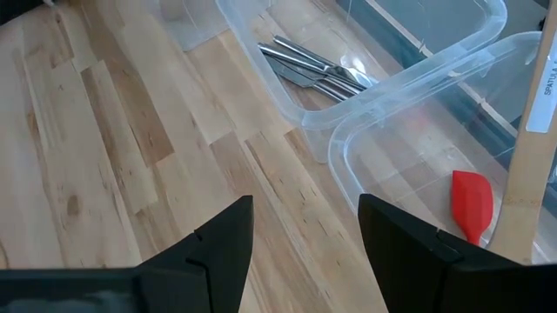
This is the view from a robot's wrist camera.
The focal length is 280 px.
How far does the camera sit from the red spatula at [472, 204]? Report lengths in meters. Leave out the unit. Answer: 0.290
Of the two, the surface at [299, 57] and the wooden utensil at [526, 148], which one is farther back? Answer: surface at [299, 57]
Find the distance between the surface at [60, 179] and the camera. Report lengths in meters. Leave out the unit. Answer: 0.394
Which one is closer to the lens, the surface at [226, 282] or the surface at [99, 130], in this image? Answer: surface at [226, 282]
